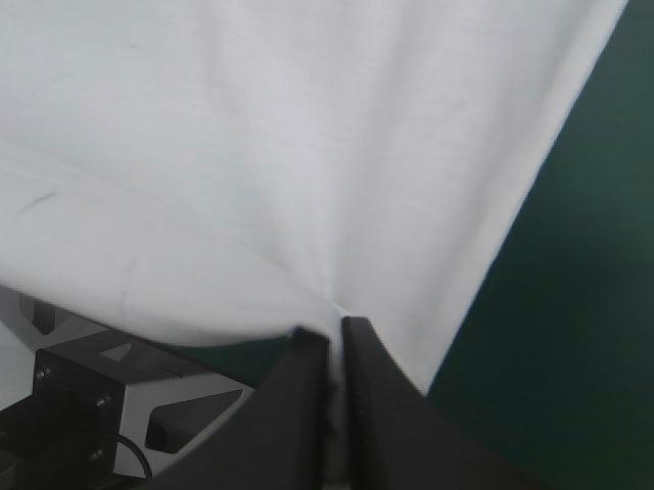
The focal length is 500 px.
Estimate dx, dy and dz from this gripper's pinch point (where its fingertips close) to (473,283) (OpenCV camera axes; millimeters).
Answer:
(50, -10, 54)

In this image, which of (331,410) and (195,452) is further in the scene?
(331,410)

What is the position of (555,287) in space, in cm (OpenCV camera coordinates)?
(7.6, 2.2, 16.8)

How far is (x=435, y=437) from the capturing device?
0.071 metres

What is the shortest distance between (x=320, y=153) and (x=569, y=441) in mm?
132

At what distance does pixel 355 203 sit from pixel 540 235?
6.2 cm

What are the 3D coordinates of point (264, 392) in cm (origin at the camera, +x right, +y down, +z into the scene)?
(-1.0, 2.9, 8.5)

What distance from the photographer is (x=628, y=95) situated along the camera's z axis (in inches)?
6.01

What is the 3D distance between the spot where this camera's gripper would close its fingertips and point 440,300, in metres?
0.070

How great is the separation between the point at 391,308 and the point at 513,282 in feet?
0.140

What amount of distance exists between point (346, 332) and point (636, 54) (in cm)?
12.1

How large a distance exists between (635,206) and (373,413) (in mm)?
123

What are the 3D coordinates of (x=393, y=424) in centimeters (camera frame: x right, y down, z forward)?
(1.0, 3.0, 7.5)

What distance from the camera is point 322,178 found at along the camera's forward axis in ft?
0.593

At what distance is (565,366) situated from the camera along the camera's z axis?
17.2 centimetres

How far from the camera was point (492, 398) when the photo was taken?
18.1cm

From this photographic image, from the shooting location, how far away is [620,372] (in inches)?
6.53

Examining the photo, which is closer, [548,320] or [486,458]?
[486,458]

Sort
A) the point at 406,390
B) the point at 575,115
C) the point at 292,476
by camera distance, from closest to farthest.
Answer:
the point at 292,476, the point at 406,390, the point at 575,115

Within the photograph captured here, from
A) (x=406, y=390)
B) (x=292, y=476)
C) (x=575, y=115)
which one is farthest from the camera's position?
(x=575, y=115)

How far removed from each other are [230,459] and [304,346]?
0.121 ft

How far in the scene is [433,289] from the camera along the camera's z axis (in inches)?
7.06

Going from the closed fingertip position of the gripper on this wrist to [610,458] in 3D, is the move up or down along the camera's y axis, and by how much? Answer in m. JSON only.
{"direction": "down", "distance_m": 0.048}

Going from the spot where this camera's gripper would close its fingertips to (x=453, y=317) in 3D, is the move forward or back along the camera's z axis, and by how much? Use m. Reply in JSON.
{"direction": "forward", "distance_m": 0.058}

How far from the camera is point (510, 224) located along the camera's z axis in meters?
0.170

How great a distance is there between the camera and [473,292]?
0.581 ft
